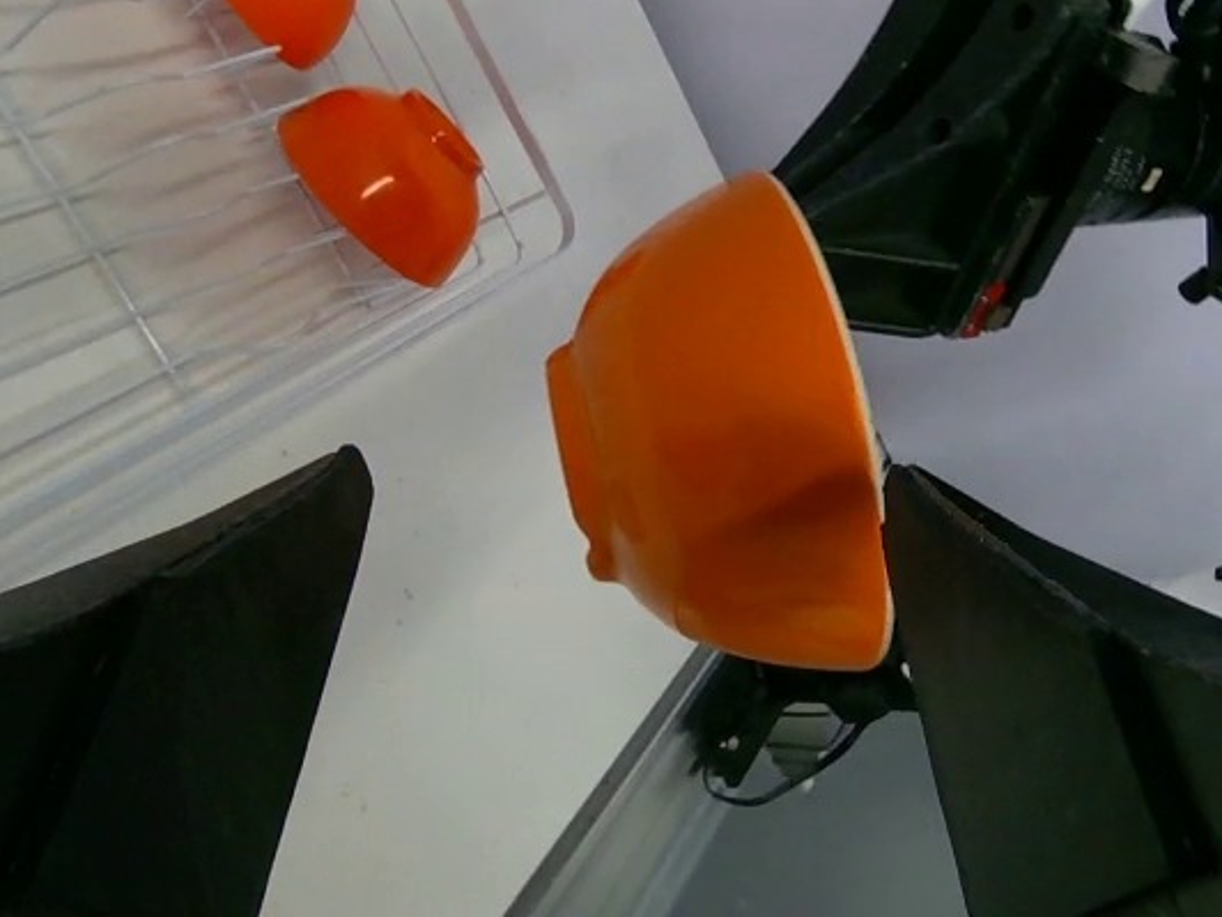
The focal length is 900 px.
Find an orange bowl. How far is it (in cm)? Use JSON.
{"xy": [704, 382], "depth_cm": 16.6}
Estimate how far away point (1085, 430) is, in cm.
79.5
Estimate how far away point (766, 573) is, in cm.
16.7
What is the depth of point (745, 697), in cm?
66.9
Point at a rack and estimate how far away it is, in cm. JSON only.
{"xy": [143, 290], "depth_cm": 42.6}
